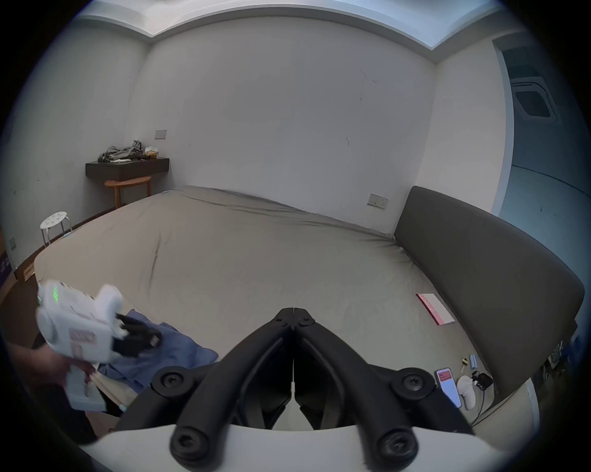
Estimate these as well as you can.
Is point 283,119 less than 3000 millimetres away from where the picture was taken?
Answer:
Yes.
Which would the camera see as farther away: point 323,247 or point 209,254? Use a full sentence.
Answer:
Depth comparison of point 323,247 and point 209,254: the farther is point 323,247.
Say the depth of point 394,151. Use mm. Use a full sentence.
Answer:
Looking through the camera, point 394,151 is about 1178 millimetres away.
